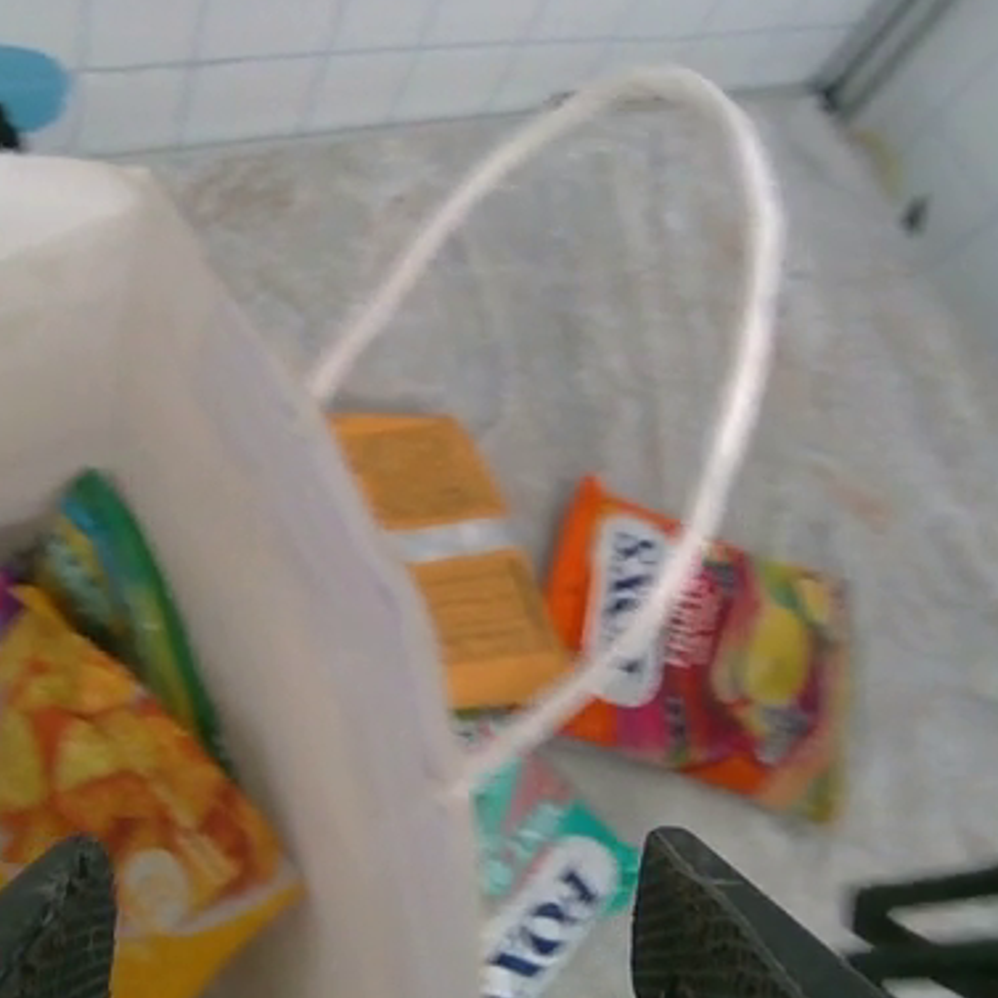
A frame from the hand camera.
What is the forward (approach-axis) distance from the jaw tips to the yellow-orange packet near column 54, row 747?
15.2cm.
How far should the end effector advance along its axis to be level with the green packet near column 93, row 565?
21.4cm.
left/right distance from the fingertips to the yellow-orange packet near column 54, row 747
Left: 8.5cm.
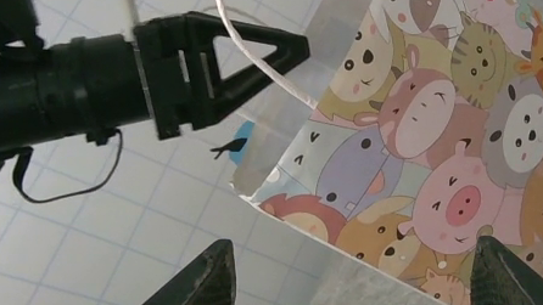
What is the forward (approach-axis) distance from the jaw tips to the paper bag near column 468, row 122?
17.6cm.
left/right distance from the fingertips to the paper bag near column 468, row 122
Right: 6.9cm.
